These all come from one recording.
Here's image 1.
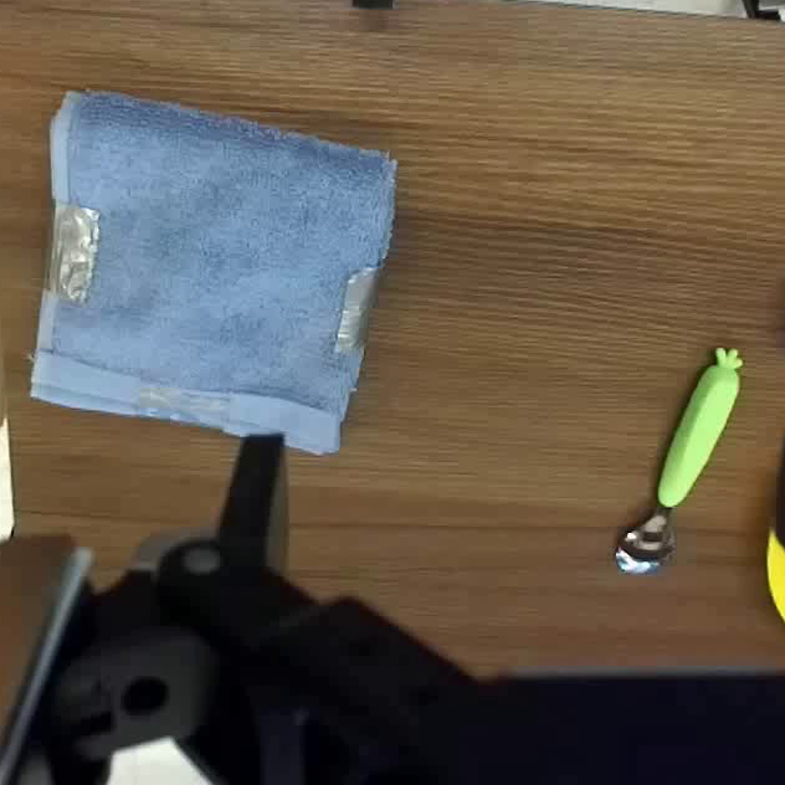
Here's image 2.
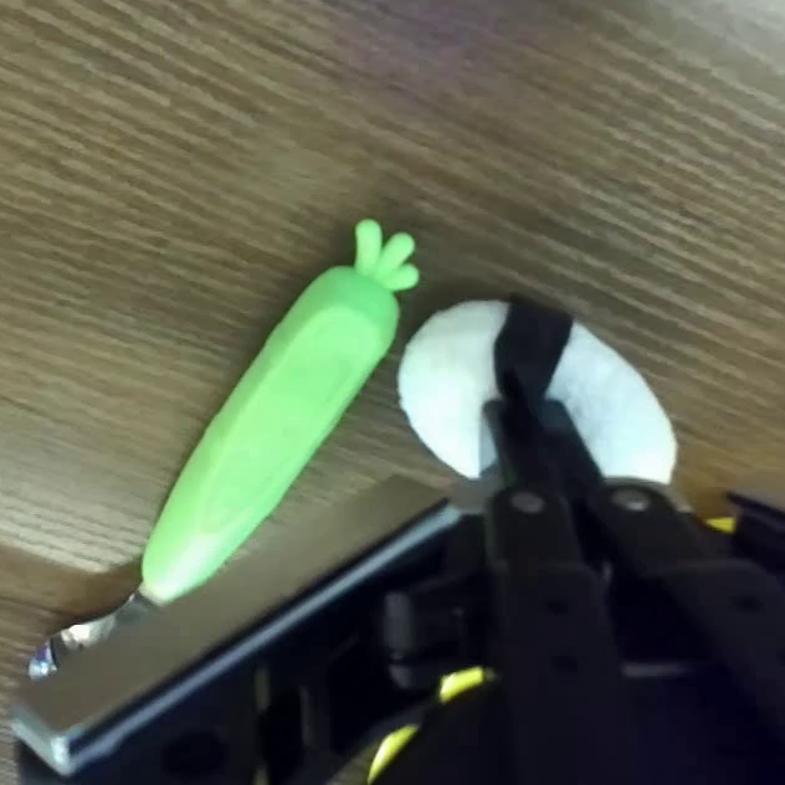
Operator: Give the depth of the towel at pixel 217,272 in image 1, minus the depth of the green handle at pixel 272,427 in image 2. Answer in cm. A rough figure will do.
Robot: 30 cm
